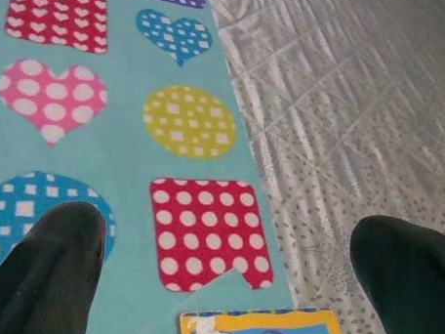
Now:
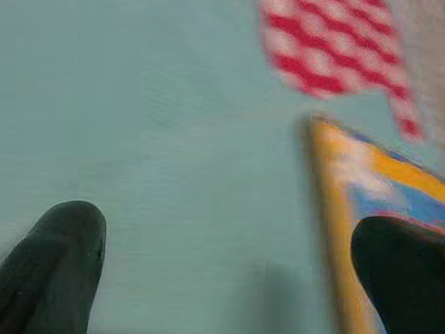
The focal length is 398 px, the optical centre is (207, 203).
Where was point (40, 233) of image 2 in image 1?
on the gripper
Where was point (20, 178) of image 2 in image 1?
out of view
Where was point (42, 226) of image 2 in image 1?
on the gripper
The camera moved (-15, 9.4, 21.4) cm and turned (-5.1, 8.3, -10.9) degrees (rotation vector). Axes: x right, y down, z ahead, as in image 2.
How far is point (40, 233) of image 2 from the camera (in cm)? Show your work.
Same point in image 1: it moves with the camera, so can't triangulate
Estimated depth ≈ 7.8 cm
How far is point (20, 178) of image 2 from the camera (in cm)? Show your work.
Same point in image 1: out of view, so can't triangulate
Estimated depth ≈ 9.5 cm
